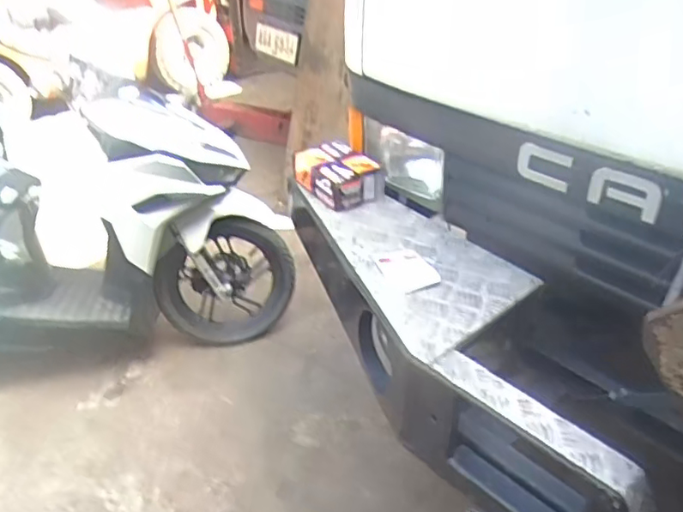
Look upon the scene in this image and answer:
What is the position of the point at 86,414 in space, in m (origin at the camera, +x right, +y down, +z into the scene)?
(-0.735, 0.457, 1.672)

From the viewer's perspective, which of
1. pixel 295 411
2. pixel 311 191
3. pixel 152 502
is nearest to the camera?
pixel 311 191

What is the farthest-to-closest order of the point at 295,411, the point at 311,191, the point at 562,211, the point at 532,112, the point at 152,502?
1. the point at 295,411
2. the point at 152,502
3. the point at 311,191
4. the point at 562,211
5. the point at 532,112

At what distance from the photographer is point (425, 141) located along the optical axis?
1212 mm

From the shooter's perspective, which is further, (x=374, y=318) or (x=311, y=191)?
(x=311, y=191)

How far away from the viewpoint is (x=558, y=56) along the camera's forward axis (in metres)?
0.662

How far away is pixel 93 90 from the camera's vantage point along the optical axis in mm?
1455

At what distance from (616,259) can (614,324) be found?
0.950 ft

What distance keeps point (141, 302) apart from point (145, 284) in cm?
9.2

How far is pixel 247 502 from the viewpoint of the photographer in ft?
4.738

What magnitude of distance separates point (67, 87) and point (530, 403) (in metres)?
1.286

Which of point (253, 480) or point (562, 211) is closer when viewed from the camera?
point (562, 211)

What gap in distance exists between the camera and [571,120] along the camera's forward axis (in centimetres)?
88.9

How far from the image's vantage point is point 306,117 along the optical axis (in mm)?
2396

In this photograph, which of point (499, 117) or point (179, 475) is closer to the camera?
point (499, 117)

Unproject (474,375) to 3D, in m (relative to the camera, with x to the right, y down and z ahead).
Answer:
(0.197, 0.176, 0.851)

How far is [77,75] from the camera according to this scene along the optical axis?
57.08 inches

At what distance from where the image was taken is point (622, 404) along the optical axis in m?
0.967

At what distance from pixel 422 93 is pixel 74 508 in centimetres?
128.0

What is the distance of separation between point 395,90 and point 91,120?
0.804 meters

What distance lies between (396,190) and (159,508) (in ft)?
3.175

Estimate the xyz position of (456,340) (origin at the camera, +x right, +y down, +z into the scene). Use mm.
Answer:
(180, 133, 907)

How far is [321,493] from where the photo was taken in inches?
57.26
